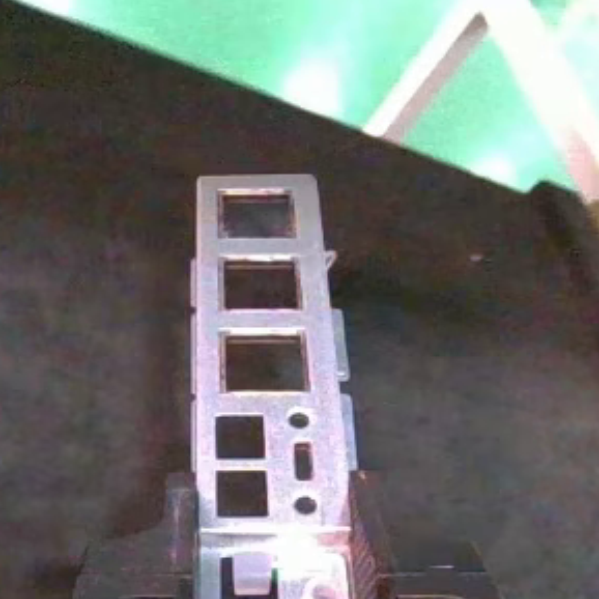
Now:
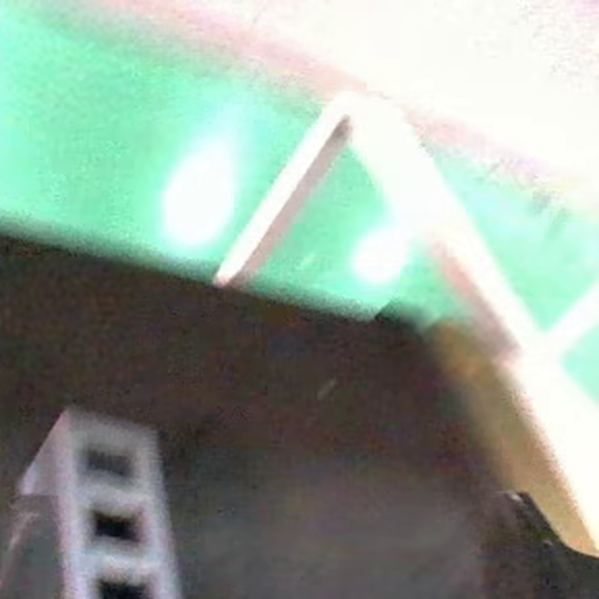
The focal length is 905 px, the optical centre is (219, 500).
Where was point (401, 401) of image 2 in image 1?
[560, 277]
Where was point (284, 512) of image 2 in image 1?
[436, 376]
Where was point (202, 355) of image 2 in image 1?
[355, 200]
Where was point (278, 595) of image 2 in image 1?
[427, 461]
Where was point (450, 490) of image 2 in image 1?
out of view
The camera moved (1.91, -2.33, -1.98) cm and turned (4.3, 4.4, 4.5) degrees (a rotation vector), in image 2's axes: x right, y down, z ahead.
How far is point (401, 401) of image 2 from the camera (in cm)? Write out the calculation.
In image 1: (560, 277)
Lens distortion: small
Without the rotation = (560, 277) rotated by (-4.3, -4.4, -4.5) degrees = (463, 330)
Disparity in y = 330 - 401 = -71 px
Pixels from centre = 330 - 500 = -170 px
Depth = (focal length * move down - pixels from centre * move ahead) / disparity = (905 * (-2.33) - (-170) * (-1.98)) / (-71) = (-2108.65 - 336.6) / (-71) = -2445.25 / (-71) = 34.4 cm
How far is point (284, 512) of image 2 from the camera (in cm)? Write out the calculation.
In image 1: (436, 376)
Lens distortion: small
Without the rotation = (436, 376) rotated by (-4.3, -4.4, -4.5) degrees = (355, 432)
Disparity in y = 432 - 512 = -80 px
Pixels from centre = 432 - 500 = -68 px
Depth = (focal length * move down - pixels from centre * move ahead) / disparity = (905 * (-2.33) - (-68) * (-1.98)) / (-80) = (-2108.65 - 134.64) / (-80) = -2243.29 / (-80) = 28.0 cm
